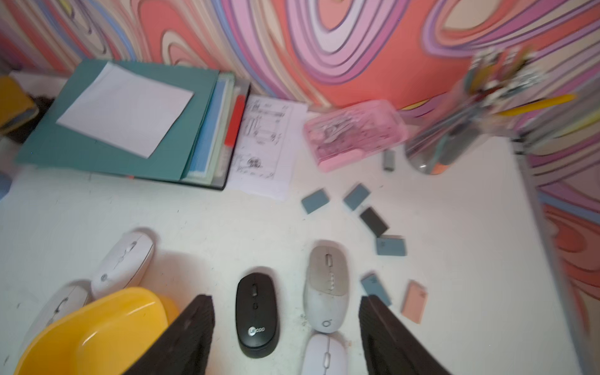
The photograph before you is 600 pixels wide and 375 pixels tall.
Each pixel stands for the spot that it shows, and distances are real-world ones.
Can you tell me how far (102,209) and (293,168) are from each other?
1.126 feet

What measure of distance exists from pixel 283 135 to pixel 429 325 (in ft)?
1.280

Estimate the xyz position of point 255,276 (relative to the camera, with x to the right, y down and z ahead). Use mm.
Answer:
(-68, 126, 320)

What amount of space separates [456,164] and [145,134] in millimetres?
604

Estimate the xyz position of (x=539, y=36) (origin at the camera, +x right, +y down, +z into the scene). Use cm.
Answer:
(36.6, -21.6, 34.1)

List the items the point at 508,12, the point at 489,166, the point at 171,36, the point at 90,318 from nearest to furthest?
the point at 90,318, the point at 508,12, the point at 171,36, the point at 489,166

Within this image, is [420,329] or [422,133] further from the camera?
[422,133]

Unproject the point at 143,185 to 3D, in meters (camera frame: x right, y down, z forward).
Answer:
(-0.287, -0.003, 0.375)

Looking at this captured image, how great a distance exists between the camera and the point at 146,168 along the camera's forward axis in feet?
1.134

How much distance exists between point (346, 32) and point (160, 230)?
17.34 inches

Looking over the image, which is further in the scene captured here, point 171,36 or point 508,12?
point 171,36

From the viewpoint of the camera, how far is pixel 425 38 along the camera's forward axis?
1.166 ft

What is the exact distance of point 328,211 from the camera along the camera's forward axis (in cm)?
38.4

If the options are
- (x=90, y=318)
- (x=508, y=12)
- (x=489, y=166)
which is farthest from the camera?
(x=489, y=166)

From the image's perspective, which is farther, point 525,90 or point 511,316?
point 511,316

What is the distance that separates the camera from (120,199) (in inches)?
14.28

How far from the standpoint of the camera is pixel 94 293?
0.288m

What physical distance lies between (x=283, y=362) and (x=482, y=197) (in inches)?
17.60

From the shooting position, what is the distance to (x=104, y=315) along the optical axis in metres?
0.278

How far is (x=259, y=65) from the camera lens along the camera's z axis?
415mm

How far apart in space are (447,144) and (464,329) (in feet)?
0.877

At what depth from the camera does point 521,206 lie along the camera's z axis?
0.423 m

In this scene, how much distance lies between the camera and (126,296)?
26.8 centimetres
